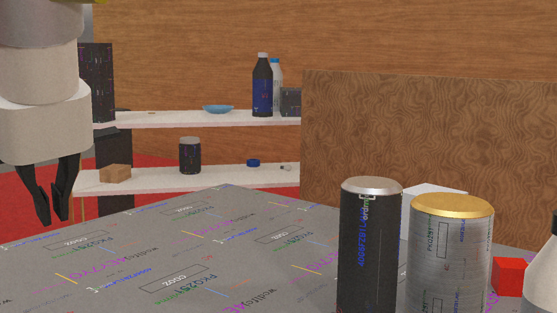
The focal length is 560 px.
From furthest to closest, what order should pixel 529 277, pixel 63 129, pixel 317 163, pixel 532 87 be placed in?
pixel 317 163 > pixel 532 87 > pixel 63 129 > pixel 529 277

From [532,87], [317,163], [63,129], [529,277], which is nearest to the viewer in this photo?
[529,277]

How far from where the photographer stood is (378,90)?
1068mm

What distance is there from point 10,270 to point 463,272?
0.475m

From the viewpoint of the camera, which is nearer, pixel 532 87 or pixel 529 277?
pixel 529 277

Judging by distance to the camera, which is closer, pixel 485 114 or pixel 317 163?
pixel 485 114

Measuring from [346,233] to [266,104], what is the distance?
3.895ft

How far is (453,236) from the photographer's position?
0.487 metres

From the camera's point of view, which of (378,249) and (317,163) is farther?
(317,163)

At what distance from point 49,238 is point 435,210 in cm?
49.0

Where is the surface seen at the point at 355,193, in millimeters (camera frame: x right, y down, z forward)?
(64, 31, 468)

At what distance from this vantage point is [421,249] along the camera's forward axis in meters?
0.506

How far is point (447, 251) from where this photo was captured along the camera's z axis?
1.610ft

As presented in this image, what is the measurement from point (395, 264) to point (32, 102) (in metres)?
0.322

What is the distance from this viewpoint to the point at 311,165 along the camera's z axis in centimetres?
119.2

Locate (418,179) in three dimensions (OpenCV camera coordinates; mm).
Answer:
(259, 43, 1046)

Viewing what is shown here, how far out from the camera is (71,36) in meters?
0.419

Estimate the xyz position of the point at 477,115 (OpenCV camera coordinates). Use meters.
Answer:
(0.338, -0.069, 0.961)

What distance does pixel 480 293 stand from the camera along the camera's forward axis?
1.658ft

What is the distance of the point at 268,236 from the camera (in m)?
0.740

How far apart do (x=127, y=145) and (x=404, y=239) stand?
1.406 meters

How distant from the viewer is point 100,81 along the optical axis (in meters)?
1.467

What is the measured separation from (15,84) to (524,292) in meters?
0.392
